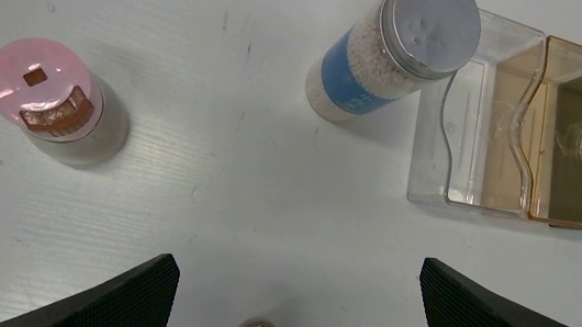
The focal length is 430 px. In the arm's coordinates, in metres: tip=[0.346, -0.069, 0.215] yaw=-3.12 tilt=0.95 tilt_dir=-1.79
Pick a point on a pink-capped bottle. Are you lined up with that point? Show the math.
Pink-capped bottle: pixel (46, 100)
Going straight down, the gripper lands at: (227, 240)
Error right in the picture ≈ -0.102 m
Error up in the picture ≈ 0.072 m
Picture right, in the arm's axes = (cos(yaw), sin(yaw)) = (cos(-3.12), sin(-3.12)) = (-1.000, -0.022)
Picture up, in the arm's axes = (-sin(yaw), cos(yaw)) = (0.022, -1.000)
Move = error right × picture right + error up × picture up = -0.102 × (-1.000, -0.022) + 0.072 × (0.022, -1.000) = (0.104, -0.070) m
Target = tip + move = (0.346, -0.069) + (0.104, -0.070) = (0.450, -0.139) m
Length of the move = √(0.104² + (-0.070)²) = 0.125 m
Lined up (within 0.02 m)? 0.125 ≥ 0.02, so no
